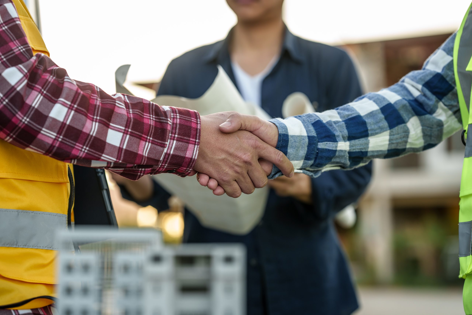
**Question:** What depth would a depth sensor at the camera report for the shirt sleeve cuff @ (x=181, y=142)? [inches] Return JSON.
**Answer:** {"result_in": 42.6}

